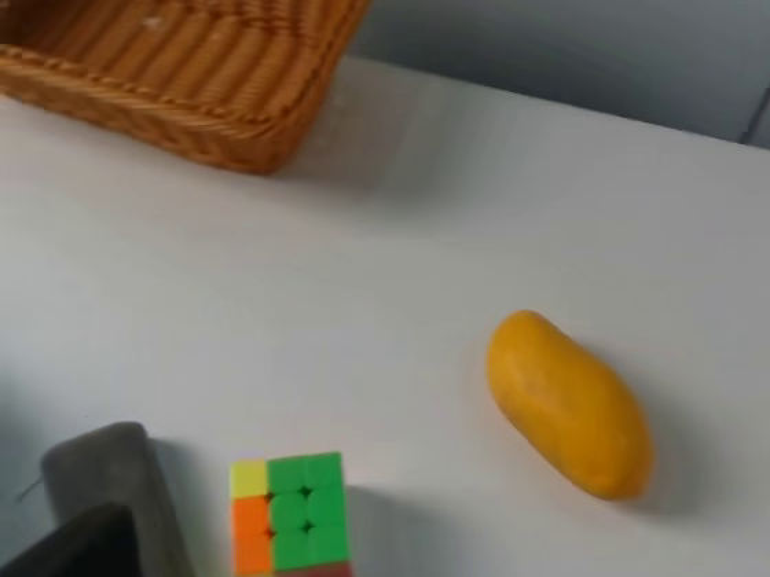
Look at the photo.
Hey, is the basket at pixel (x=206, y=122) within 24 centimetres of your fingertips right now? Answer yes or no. No
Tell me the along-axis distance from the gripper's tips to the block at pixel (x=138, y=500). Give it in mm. Around 264 millimetres forward.
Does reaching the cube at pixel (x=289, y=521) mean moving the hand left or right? I'd say left.
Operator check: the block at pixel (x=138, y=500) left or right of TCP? From what I can see, left.
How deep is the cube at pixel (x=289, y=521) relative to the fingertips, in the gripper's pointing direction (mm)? 230 millimetres from the fingertips.
